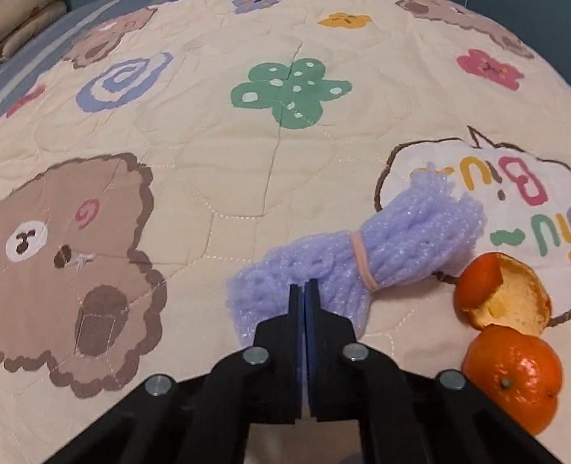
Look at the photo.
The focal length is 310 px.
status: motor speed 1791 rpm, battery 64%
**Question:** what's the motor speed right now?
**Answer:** 1791 rpm

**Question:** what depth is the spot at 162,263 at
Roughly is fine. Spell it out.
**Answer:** sixteen centimetres

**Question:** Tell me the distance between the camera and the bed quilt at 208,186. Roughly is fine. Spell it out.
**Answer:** nineteen centimetres

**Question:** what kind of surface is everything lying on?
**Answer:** it's all on a cream quilted cover with cartoon bears and flowers on it.

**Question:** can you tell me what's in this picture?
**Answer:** a black gripper is over a rolled-up fuzzy purple cloth with a band around it, with an orange fruit and some peel beside it on a patterned quilt.

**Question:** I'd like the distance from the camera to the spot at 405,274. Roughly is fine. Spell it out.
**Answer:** twelve centimetres

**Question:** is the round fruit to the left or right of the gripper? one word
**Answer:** right

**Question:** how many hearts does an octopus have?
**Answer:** an octopus has three hearts.

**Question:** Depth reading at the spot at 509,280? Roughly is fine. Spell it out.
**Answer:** twelve centimetres

